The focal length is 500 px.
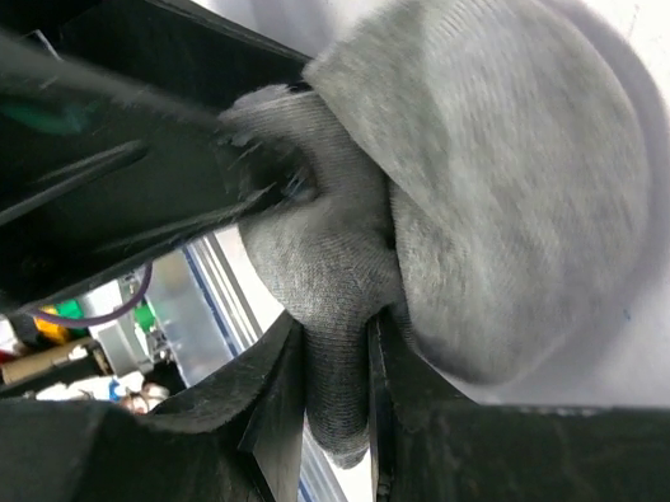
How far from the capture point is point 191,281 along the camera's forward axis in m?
0.423

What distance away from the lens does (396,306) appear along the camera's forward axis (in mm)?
118

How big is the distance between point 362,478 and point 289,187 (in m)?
0.196

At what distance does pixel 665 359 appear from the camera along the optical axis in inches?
3.32

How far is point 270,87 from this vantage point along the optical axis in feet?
0.426

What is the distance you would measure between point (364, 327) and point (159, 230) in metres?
0.054

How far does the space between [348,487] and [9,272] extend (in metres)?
0.221

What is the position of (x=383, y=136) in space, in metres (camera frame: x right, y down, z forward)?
(0.009, -0.022, 0.096)

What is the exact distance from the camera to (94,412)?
3.4 centimetres

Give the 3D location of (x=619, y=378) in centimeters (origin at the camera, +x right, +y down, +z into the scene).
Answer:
(5.6, 2.5, 9.4)

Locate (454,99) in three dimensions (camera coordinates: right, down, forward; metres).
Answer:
(0.020, -0.025, 0.082)

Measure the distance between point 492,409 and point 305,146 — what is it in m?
0.086

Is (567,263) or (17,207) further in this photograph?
(17,207)

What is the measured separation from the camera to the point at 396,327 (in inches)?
4.64

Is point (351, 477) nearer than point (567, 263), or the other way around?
point (567, 263)

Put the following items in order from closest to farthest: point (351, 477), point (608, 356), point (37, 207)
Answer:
1. point (608, 356)
2. point (37, 207)
3. point (351, 477)

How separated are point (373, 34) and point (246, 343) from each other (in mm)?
282

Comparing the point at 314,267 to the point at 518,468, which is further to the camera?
the point at 314,267

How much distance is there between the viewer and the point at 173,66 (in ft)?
0.445

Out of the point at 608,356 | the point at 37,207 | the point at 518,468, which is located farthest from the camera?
the point at 37,207

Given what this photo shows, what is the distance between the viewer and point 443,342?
10.3 cm

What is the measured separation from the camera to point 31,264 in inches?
5.02

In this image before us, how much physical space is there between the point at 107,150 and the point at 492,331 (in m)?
0.088
